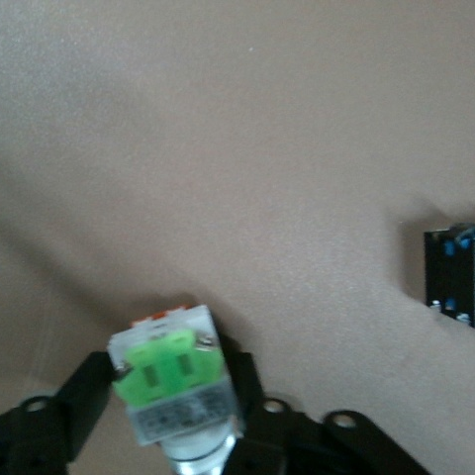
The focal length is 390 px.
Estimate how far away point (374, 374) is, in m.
0.162
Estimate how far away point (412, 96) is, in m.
0.149
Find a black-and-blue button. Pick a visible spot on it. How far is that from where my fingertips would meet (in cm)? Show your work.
Where the fingertips would meet: pixel (171, 386), depth ≈ 16.4 cm
Black-and-blue button: pixel (471, 276), depth ≈ 13.3 cm
Forward = object depth - fingertip depth = 13.3 - 16.4 = -3.1 cm
Right of the fingertips ≈ 10.7 cm
Down from the fingertips ≈ -5.0 cm
Total distance = √(forward² + right² + down²) = √((-3.1)² + 10.7² + (-5.0)²) = 12.2 cm
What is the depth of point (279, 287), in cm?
15.4
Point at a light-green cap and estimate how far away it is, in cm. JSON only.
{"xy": [170, 387], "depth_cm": 12.2}
